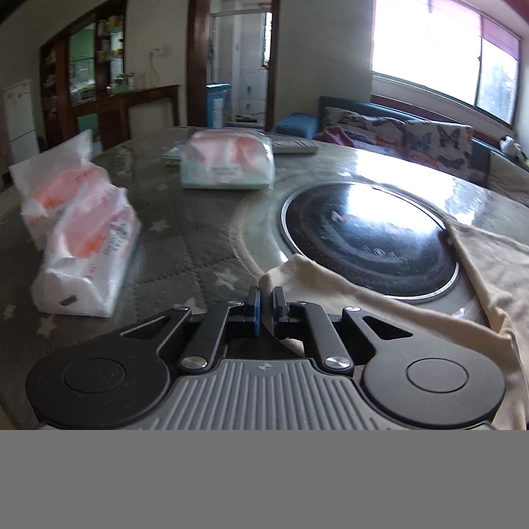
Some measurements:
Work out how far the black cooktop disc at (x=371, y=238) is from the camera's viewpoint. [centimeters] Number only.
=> 26
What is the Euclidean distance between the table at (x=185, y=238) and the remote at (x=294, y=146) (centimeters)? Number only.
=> 32
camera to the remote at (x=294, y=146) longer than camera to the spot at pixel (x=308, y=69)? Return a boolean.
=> false
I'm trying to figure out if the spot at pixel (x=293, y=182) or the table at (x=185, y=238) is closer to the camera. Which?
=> table at (x=185, y=238)
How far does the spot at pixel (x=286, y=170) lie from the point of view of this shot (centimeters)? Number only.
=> 39
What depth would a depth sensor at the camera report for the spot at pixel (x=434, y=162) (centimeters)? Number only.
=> 145
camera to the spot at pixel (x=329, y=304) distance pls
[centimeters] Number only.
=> 16
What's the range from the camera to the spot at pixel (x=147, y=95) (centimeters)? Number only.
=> 165
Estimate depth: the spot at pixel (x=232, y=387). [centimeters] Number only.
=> 5
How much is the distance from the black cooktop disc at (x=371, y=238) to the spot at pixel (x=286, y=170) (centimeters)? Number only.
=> 19
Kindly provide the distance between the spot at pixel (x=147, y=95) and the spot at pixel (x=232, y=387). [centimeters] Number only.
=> 221
